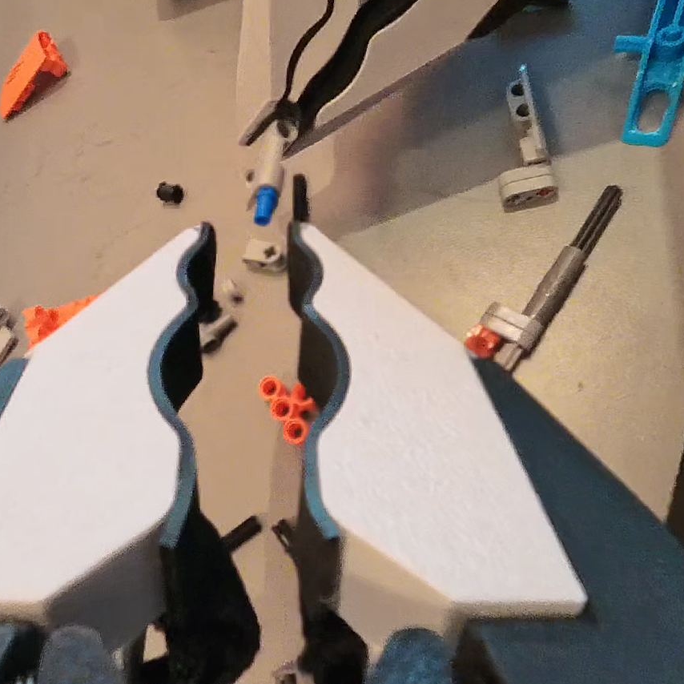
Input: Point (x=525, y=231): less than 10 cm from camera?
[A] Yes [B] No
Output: [B]
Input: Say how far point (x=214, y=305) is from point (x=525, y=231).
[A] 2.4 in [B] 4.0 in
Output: [B]
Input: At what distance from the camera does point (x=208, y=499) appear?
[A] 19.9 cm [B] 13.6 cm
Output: [A]
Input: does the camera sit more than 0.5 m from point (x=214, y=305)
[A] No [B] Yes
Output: [A]
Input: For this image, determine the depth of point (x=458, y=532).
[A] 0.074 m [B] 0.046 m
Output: [A]
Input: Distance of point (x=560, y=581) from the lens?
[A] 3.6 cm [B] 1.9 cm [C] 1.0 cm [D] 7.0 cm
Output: [D]
